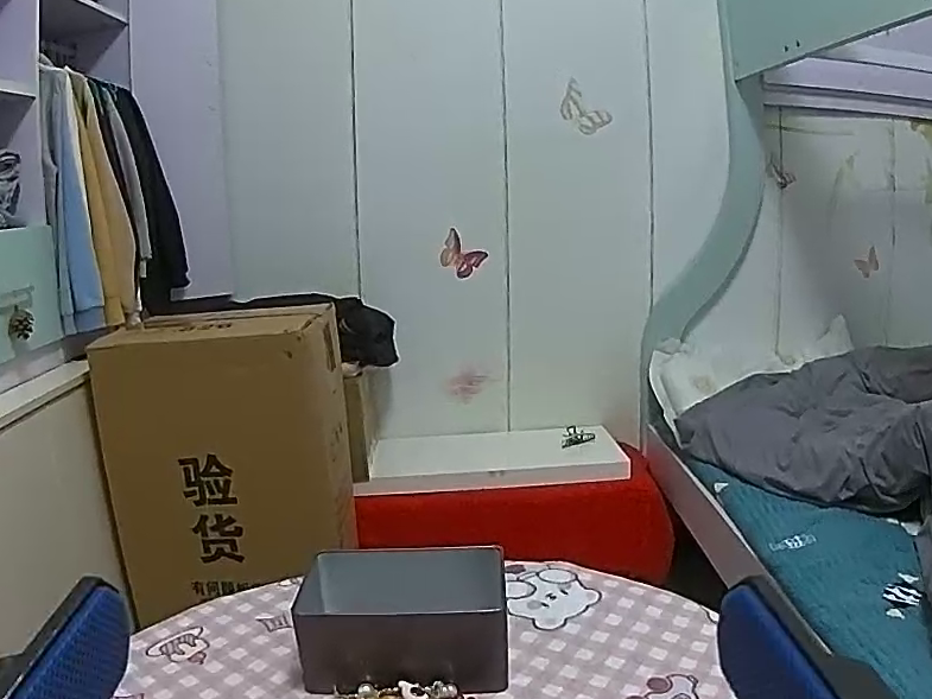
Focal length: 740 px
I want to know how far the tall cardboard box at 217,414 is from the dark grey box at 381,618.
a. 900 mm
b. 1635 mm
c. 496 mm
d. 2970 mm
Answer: a.
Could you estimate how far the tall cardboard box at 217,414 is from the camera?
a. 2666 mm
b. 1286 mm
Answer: b.
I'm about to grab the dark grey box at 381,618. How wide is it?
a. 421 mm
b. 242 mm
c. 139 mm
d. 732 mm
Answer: c.
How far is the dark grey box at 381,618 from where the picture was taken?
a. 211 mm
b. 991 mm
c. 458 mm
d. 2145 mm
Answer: c.
